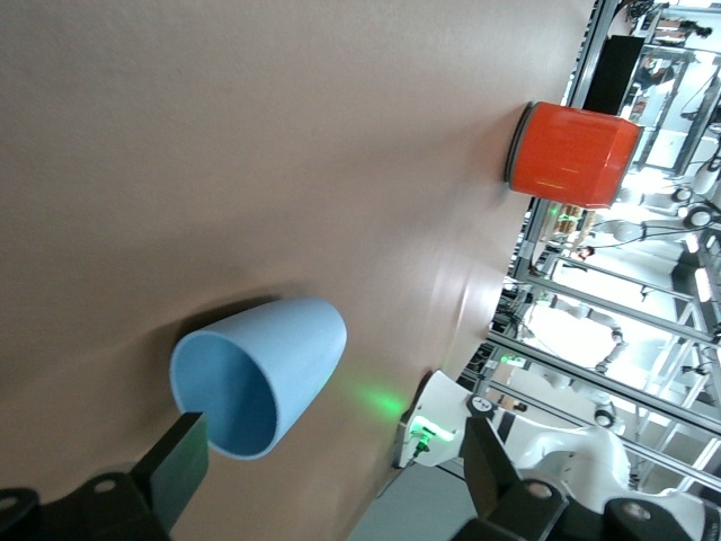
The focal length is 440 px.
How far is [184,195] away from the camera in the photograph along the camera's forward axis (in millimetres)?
218

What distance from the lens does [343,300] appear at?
0.42 m

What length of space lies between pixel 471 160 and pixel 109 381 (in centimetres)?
56.8

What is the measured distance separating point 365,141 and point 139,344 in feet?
0.76

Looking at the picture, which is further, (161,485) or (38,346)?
(38,346)

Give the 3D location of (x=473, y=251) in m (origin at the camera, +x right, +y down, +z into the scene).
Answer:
(0.219, -0.047, 0.873)

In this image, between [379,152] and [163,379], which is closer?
[163,379]

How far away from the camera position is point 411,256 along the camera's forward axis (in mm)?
556

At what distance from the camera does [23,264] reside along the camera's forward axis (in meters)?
0.16

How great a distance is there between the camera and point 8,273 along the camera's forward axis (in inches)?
6.31

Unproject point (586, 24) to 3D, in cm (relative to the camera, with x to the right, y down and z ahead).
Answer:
(57.6, -65.1, 112.1)

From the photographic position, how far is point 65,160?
6.48 inches

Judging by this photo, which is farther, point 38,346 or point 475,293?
point 475,293

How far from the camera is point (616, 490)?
2.309 feet

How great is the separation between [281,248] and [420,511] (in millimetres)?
797

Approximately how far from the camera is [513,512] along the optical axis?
3.90 inches

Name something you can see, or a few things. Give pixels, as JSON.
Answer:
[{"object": "cup", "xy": [265, 378]}]

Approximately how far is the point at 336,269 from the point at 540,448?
626 millimetres
